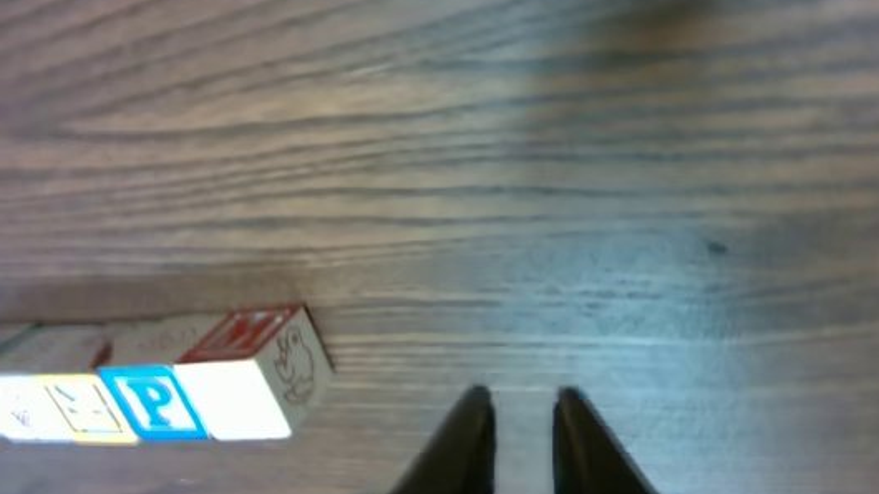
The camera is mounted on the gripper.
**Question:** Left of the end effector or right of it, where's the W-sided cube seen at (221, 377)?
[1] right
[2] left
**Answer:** [2]

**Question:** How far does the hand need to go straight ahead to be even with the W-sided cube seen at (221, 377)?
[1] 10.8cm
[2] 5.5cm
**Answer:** [2]

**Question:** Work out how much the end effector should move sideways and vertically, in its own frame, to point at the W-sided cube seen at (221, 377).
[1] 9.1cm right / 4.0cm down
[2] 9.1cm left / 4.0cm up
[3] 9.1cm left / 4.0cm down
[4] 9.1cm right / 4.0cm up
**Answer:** [3]

